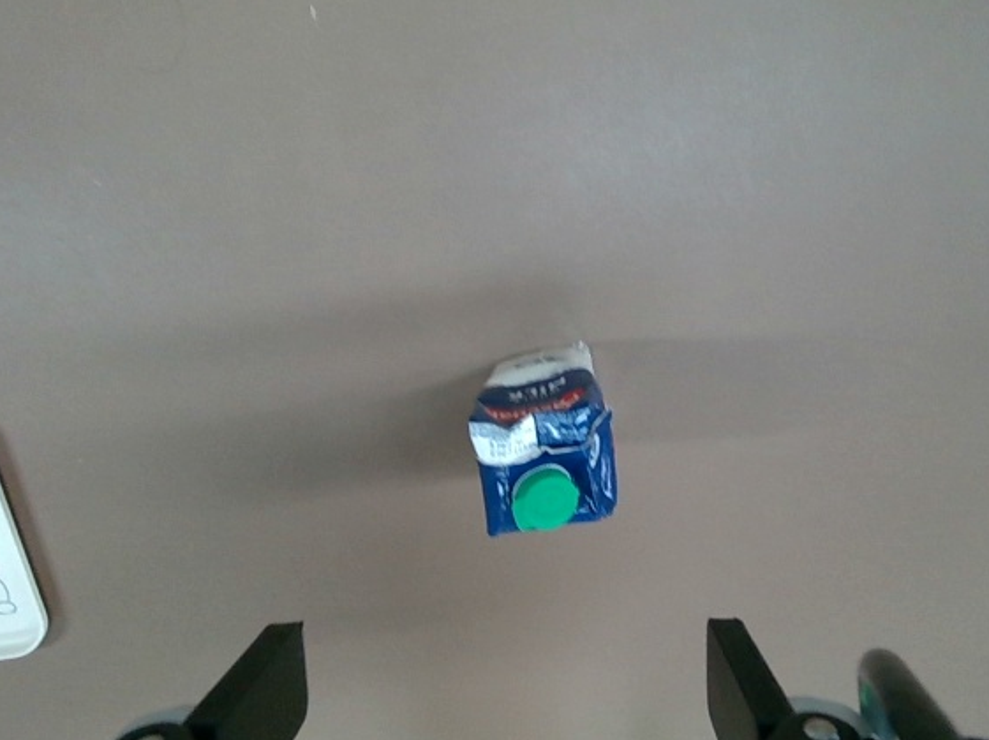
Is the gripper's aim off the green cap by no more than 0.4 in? No.
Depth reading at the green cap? 13.5 in.
